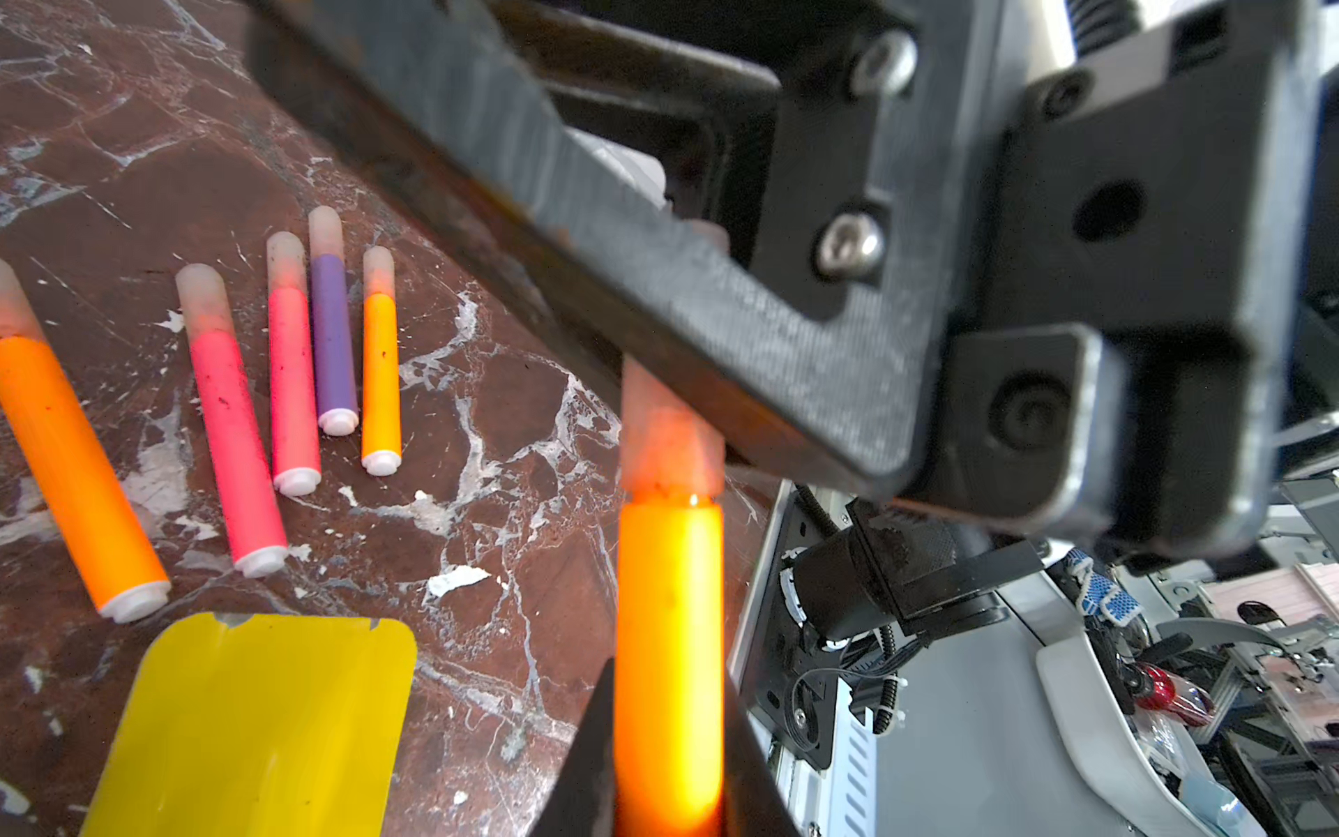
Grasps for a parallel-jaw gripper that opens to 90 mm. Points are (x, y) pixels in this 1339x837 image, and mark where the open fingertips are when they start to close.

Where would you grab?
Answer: [[161, 341], [404, 376]]

